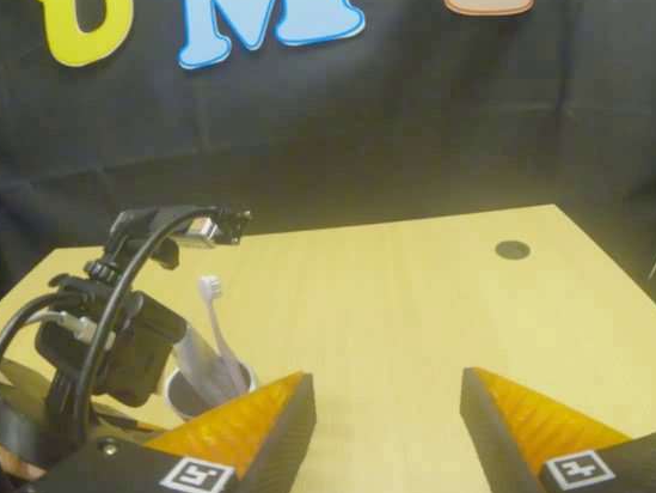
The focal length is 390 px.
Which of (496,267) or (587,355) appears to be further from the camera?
(496,267)

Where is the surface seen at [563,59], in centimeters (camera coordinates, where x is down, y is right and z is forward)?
(-33.7, 36.8, 45.9)

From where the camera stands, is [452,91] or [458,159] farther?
[458,159]

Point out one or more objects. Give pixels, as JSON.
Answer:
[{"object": "toothbrush", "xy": [208, 293]}]

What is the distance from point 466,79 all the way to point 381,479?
0.609 metres

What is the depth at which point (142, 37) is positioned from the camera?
584 millimetres

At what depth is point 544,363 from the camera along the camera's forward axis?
13.38 inches

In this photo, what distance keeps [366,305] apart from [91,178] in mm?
710

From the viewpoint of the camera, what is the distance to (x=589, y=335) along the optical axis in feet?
1.152

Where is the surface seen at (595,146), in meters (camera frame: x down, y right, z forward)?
(-0.185, 0.448, 0.512)

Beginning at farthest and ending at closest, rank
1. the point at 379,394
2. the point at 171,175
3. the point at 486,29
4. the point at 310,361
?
the point at 171,175 > the point at 486,29 > the point at 310,361 > the point at 379,394

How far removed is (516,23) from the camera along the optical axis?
44.6 centimetres

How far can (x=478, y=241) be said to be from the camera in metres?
0.588

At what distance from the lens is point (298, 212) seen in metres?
0.735

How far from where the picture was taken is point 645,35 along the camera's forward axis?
1.199ft

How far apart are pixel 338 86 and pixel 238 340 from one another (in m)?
0.460

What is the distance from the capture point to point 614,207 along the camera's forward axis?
0.551 meters

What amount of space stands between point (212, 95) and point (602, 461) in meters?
0.734
